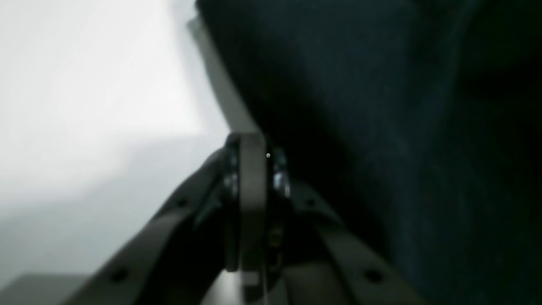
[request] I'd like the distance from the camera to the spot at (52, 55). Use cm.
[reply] 11.0 cm
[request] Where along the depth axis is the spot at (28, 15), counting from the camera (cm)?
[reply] 10.9 cm
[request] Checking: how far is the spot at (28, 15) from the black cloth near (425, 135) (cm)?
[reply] 15.7 cm
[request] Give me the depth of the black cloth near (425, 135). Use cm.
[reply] 13.5 cm
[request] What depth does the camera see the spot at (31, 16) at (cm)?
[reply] 11.0 cm
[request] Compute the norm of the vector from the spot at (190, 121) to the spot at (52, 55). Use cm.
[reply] 5.4 cm
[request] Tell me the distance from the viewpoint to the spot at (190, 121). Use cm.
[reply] 12.1 cm
